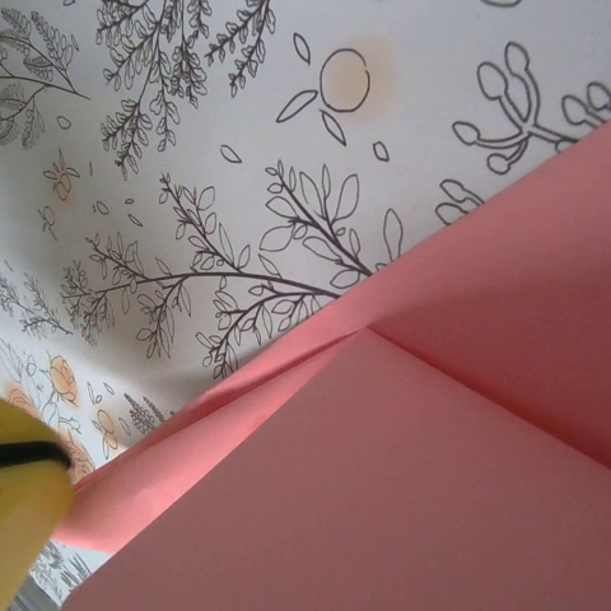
Prompt: My fingers need to get to the paper @ (500, 447). Left or right, up or down, forward or back, by how much each? Answer in a sentence.
Response: To land the fingertips on the paper @ (500, 447), translate the gripper 1.8 centimeters to the right, 3.0 centimeters up and 2.2 centimeters back.

